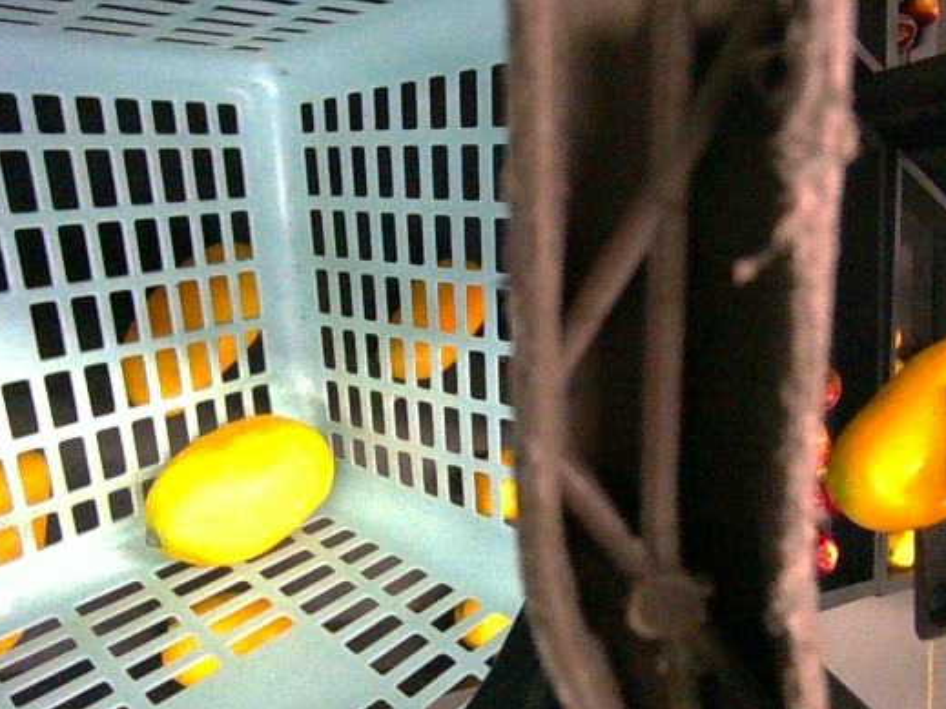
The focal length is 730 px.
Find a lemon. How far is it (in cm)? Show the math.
Pixel: (237, 487)
Edges: (200, 438), (277, 544)
Apparent size = sqrt((277 - 200)^2 + (544 - 438)^2) = 131 px
Physical size ≈ 5.7 cm
Depth = focal length * physical size / apparent size = 730 * 5.7 / 131 = 31.8 cm
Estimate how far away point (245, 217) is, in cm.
33.1
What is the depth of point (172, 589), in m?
0.300
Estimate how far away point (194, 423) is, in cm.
32.3
